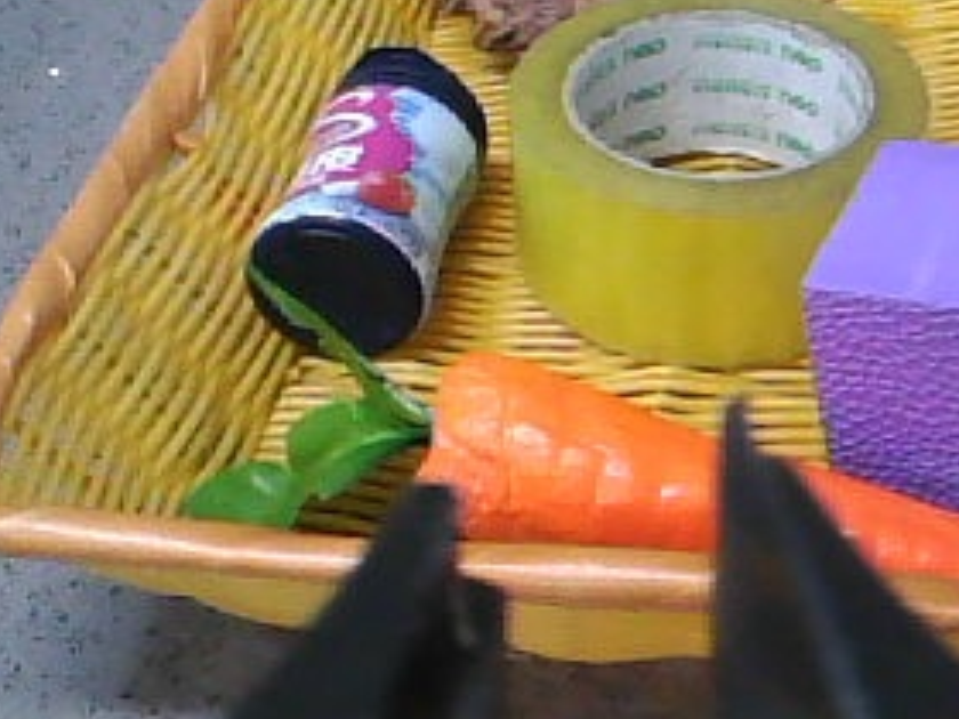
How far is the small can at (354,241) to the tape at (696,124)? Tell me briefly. It comes to 0.124 meters.
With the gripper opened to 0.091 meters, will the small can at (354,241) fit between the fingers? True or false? true
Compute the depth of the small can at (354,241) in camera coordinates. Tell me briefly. Its depth is about 0.415 meters.
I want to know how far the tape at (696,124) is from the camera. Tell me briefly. Maybe 0.495 meters.
